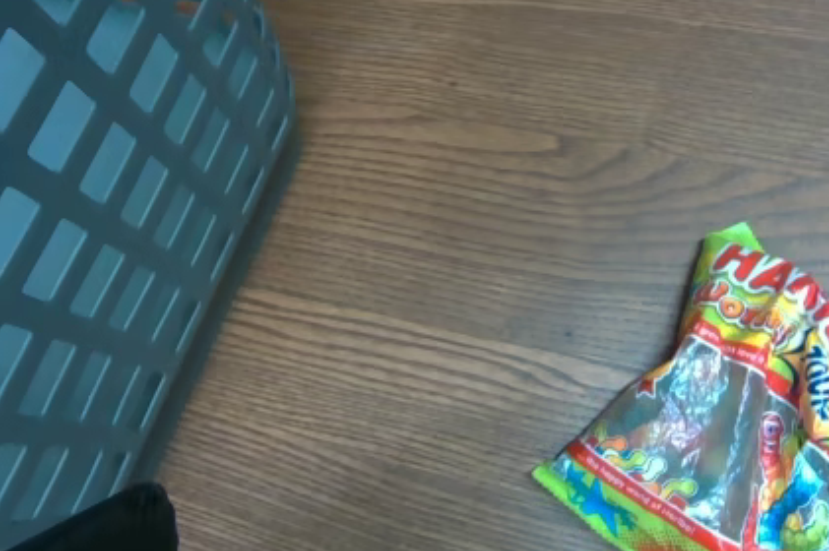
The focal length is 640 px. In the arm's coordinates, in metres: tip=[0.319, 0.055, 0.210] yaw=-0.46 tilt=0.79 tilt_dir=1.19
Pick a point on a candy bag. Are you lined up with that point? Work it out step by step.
Candy bag: at (703, 471)
Spot straight below the gripper: (537, 519)
Gap right in the image ≈ 0.070 m
Gap up in the image ≈ 0.020 m
Image right, in the arm's axes = (cos(yaw), sin(yaw)) = (cos(-0.46), sin(-0.46)) = (0.896, -0.444)
Image up, in the arm's axes = (-sin(yaw), cos(yaw)) = (0.444, 0.896)
Move = gap right * image right + gap up * image up = 0.070 * (0.896, -0.444) + 0.020 * (0.444, 0.896) = (0.072, -0.013) m
Target = tip + move = (0.319, 0.055) + (0.072, -0.013) = (0.391, 0.042) m
Length of the move = sqrt(0.072^2 + (-0.013)^2) = 0.073 m
Lined up (within 0.02 m)? 0.073 >= 0.02, so no
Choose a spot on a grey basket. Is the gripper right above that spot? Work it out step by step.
Grey basket: at (81, 103)
Spot straight below the gripper: (537, 519)
Gap right in the image ≈ -0.137 m
Gap up in the image ≈ 0.122 m
Image right, in the arm's axes = (cos(yaw), sin(yaw)) = (cos(-0.46), sin(-0.46)) = (0.896, -0.444)
Image up, in the arm's axes = (-sin(yaw), cos(yaw)) = (0.444, 0.896)
Move = gap right * image right + gap up * image up = -0.137 * (0.896, -0.444) + 0.122 * (0.444, 0.896) = (-0.069, 0.170) m
Target = tip + move = (0.319, 0.055) + (-0.069, 0.170) = (0.250, 0.225) m
Length of the move = sqrt((-0.069)^2 + 0.170^2) = 0.183 m
Lined up (within 0.02 m)? 0.183 >= 0.02, so no
